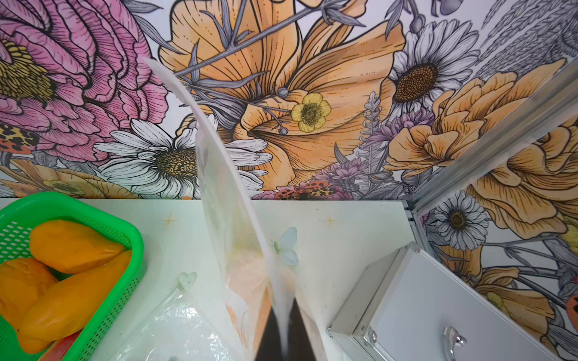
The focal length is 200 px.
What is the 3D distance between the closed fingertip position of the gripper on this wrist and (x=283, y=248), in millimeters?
365

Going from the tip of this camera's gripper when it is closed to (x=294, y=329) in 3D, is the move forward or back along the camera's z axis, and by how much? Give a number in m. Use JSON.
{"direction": "back", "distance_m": 0.023}

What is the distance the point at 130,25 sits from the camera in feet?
0.687

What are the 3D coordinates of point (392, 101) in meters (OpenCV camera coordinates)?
(0.161, -0.120, 0.300)

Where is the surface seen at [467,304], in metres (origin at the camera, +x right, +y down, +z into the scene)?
(0.249, 0.146, 0.272)

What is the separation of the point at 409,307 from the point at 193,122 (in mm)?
391

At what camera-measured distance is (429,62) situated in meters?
0.255

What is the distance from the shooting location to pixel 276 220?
18.99 inches

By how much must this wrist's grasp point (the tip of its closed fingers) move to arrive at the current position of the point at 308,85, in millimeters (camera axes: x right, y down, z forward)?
(33, -180, 178)

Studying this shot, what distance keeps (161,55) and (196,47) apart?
1.66 inches

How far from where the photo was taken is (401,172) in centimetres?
45.5

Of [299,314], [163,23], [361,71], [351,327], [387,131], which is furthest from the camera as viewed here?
[387,131]

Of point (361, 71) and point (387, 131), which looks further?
point (387, 131)

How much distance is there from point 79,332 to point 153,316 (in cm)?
9.9

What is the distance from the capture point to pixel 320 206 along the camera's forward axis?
511 millimetres

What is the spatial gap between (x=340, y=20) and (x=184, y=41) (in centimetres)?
17.1

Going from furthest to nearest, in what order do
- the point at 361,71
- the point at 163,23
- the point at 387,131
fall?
the point at 387,131, the point at 361,71, the point at 163,23

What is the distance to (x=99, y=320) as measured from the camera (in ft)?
0.952

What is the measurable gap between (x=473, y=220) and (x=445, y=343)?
28.9cm

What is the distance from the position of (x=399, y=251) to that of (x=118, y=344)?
0.496 meters

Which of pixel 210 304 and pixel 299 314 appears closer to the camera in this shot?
pixel 299 314

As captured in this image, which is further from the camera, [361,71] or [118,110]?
[118,110]

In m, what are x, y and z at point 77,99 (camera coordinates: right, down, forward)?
(-0.277, -0.112, 0.272)

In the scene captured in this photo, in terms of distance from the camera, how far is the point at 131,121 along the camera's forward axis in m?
0.305

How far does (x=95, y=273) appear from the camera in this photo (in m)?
0.330

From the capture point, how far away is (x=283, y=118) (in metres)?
0.316

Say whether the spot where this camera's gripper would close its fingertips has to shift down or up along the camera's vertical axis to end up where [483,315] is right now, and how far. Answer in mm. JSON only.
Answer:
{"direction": "down", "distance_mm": 106}
